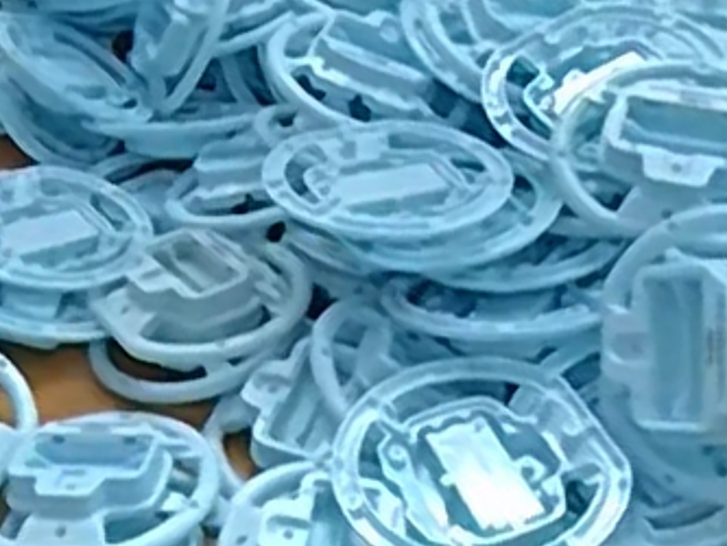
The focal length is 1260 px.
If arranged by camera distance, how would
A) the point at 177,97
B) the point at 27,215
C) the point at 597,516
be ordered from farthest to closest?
the point at 177,97 → the point at 27,215 → the point at 597,516

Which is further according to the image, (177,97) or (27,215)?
(177,97)

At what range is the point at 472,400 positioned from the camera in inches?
20.42

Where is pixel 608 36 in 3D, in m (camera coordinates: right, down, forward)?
(0.114, -0.113, 0.628)

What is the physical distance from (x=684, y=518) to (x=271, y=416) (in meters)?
0.164

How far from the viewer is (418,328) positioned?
0.554 m

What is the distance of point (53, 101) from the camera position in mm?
670

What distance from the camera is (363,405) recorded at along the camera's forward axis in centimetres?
51.7

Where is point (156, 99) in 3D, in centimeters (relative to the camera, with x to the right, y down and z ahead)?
(-11.9, -10.0, 71.9)

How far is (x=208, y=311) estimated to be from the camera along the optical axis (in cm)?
56.2

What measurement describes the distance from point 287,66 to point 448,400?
0.195 metres

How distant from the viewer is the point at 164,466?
0.514m

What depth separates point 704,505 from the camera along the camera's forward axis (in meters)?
0.482

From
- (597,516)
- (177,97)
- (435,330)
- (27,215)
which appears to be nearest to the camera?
(597,516)

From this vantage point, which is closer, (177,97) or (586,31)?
(586,31)

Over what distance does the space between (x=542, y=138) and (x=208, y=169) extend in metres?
0.171

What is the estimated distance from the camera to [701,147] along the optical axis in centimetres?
54.9

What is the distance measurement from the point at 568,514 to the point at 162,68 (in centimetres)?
36.0

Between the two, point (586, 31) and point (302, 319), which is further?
point (586, 31)

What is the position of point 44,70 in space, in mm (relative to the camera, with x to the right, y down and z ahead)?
(-175, -112, 677)

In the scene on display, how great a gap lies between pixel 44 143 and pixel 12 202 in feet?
0.300

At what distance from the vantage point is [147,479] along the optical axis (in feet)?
1.617

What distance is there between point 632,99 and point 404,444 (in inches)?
7.05
